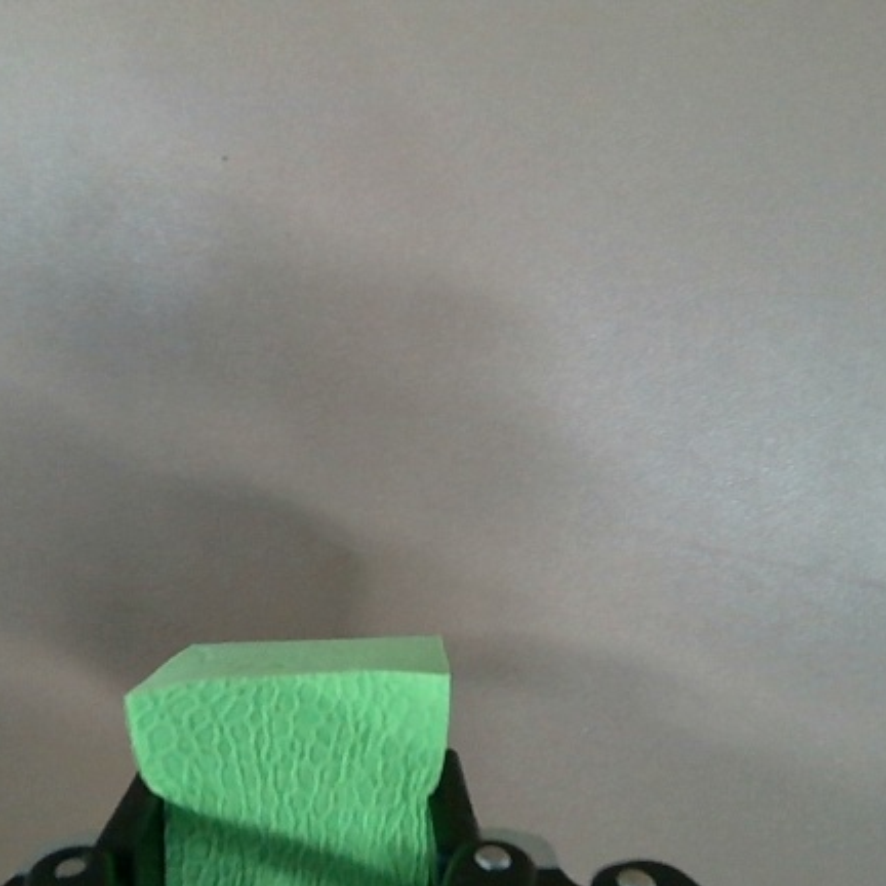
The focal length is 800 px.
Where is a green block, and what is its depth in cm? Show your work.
Position in the image: (290, 757)
Opposite edges: (167, 811), (427, 811)
Span in pixels = 427 - 167 = 260 px
True span: about 4.4 cm
Distance = focal length * true span / span in pixels = 800 * 4.4 / 260 = 13.5 cm
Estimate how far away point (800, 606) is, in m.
0.224
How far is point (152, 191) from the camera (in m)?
0.236
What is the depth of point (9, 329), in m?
0.249
